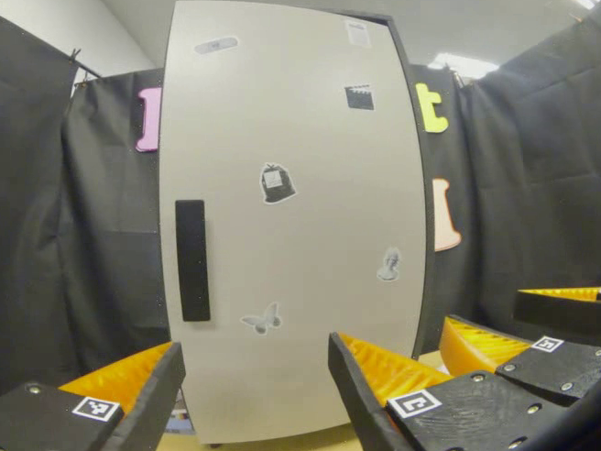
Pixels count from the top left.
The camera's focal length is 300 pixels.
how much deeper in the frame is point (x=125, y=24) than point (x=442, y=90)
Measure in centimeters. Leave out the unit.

54.7

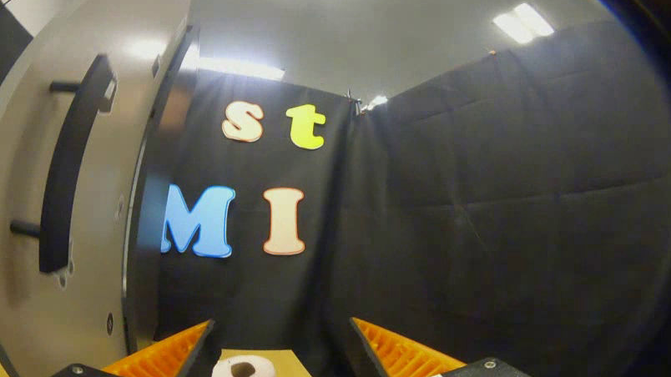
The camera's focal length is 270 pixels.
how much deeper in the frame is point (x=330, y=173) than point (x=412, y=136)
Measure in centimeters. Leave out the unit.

16.6

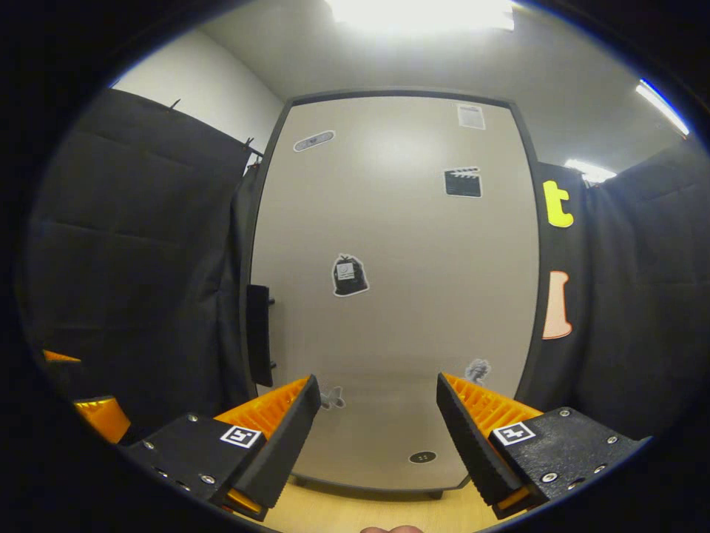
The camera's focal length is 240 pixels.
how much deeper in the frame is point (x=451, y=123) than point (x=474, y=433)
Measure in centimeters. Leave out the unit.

18.5

